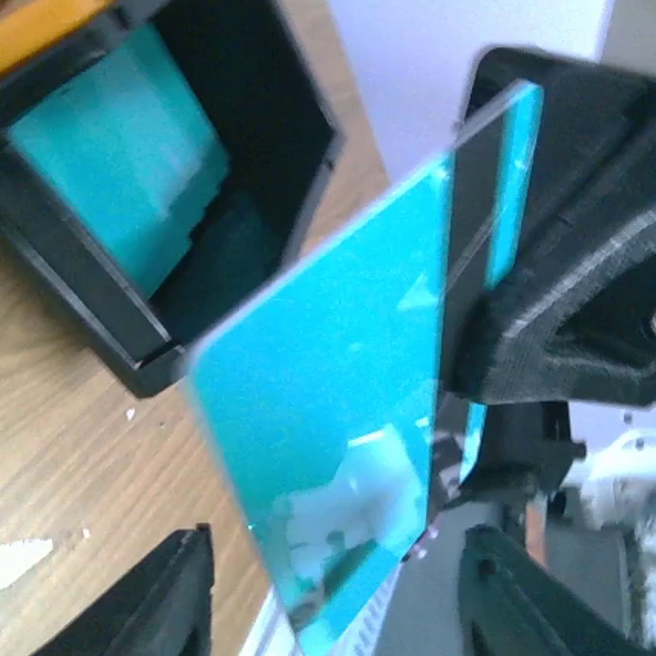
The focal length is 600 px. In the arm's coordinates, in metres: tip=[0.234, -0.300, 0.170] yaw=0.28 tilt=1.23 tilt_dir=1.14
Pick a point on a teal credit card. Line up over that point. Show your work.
Teal credit card: at (316, 383)
Spot straight below the gripper: (333, 563)
Gap right in the image ≈ -0.036 m
Gap up in the image ≈ 0.018 m
Image right, in the arm's axes = (cos(yaw), sin(yaw)) = (cos(0.28), sin(0.28)) = (0.961, 0.276)
Image up, in the arm's axes = (-sin(yaw), cos(yaw)) = (-0.276, 0.961)
Move = gap right · image right + gap up · image up = -0.036 · (0.961, 0.276) + 0.018 · (-0.276, 0.961) = (-0.040, 0.007) m
Target = tip + move = (0.234, -0.300) + (-0.040, 0.007) = (0.194, -0.293) m
Distance to move = √((-0.040)² + 0.007²) = 0.041 m
Already lined up (within 0.02 m)? 0.041 ≥ 0.02, so no
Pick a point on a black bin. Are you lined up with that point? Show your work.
Black bin: at (219, 26)
Spot straight below the gripper: (333, 563)
Gap right in the image ≈ 0.081 m, after correcting for the viewing angle (in raw pixels, the point is left of the landing spot)
Gap up in the image ≈ 0.252 m
Image right, in the arm's axes = (cos(yaw), sin(yaw)) = (cos(0.28), sin(0.28)) = (0.961, 0.276)
Image up, in the arm's axes = (-sin(yaw), cos(yaw)) = (-0.276, 0.961)
Move = gap right · image right + gap up · image up = 0.081 · (0.961, 0.276) + 0.252 · (-0.276, 0.961) = (0.008, 0.265) m
Target = tip + move = (0.234, -0.300) + (0.008, 0.265) = (0.242, -0.035) m
Distance to move = √(0.008² + 0.265²) = 0.265 m
Lined up (within 0.02 m)? 0.265 ≥ 0.02, so no
